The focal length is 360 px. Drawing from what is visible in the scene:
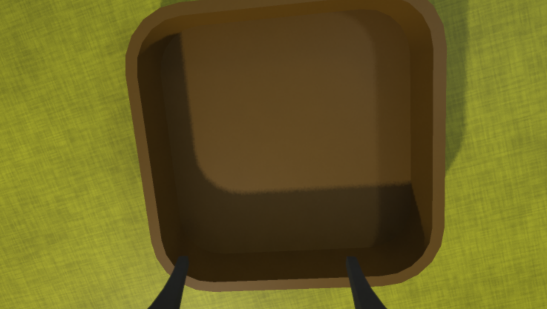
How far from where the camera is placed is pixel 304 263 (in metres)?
0.270

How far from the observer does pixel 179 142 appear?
0.912 feet

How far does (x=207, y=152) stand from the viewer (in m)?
0.278

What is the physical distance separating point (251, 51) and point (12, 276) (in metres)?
0.284

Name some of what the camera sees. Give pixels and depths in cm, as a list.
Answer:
- tray [292,135]: 27.3 cm

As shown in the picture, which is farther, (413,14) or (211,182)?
(211,182)

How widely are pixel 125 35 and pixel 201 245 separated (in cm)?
17.2

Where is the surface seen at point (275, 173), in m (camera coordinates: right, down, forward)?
(0.001, 0.014, 0.279)

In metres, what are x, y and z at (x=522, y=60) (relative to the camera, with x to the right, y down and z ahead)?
(0.172, -0.065, 0.258)

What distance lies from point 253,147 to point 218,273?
0.315ft

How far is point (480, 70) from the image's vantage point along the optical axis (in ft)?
0.855

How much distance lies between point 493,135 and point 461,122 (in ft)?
0.084

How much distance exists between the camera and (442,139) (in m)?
0.226

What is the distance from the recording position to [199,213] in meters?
0.289

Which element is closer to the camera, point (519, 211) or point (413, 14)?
point (413, 14)

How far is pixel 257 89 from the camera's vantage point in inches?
10.52

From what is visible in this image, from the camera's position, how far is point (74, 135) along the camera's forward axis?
28.4 cm
